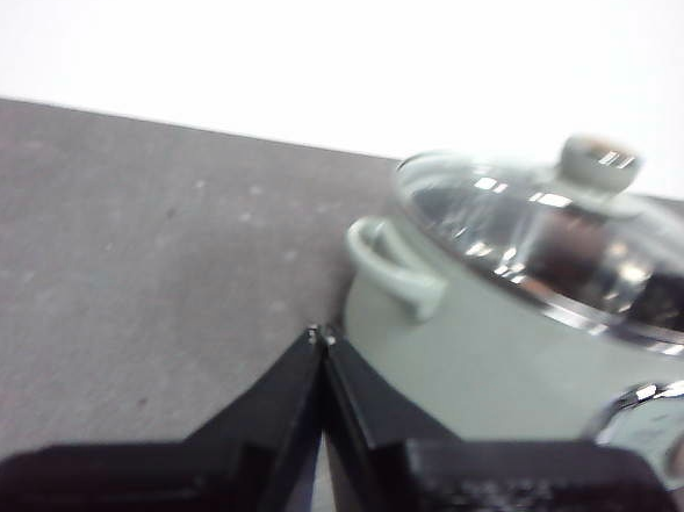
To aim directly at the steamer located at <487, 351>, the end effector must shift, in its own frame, down.
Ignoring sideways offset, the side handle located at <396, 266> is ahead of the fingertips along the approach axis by 16.6 centimeters.
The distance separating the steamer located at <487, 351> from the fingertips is 16.5 centimeters.
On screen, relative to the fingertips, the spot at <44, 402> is lower.
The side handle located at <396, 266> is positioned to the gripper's right.
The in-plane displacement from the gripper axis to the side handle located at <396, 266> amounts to 4.4 centimeters right and 5.3 centimeters down.
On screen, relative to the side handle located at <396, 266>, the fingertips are lower.
